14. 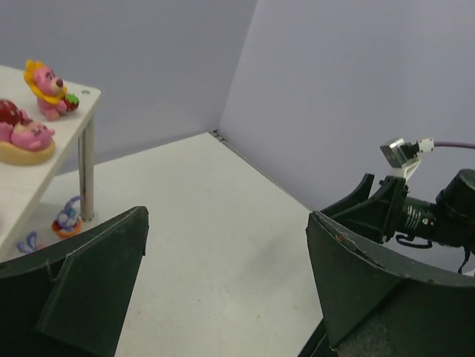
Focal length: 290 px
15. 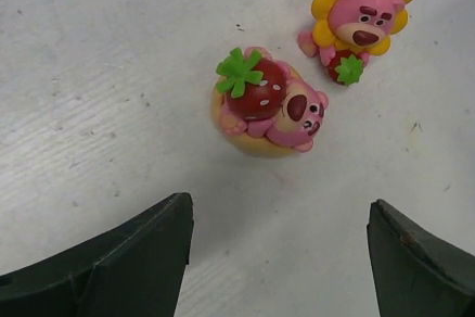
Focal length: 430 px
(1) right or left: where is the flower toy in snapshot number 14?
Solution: Left.
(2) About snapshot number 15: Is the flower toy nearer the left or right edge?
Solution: Right.
